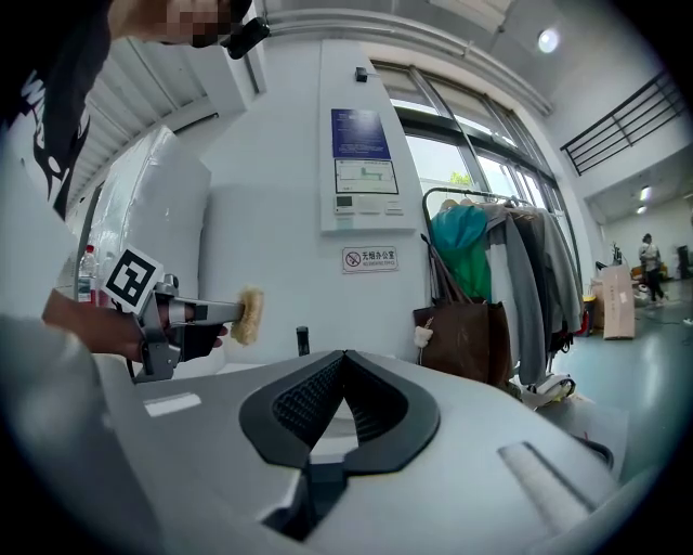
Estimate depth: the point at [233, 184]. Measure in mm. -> Along the camera's viewing axis, the point at [233, 184] is 690mm out.
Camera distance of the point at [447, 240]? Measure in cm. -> Looking through the camera, the point at [447, 240] is about 66.8cm away.
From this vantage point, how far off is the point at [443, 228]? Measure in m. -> The range from the camera to the point at [443, 228] is 0.691m.
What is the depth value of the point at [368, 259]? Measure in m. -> The depth of the point at [368, 259] is 0.707m.
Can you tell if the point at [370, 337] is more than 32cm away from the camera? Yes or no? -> Yes.
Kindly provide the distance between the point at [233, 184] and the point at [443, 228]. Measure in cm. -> A straight line from the point at [233, 184] to the point at [443, 228] would be 107.5cm long.
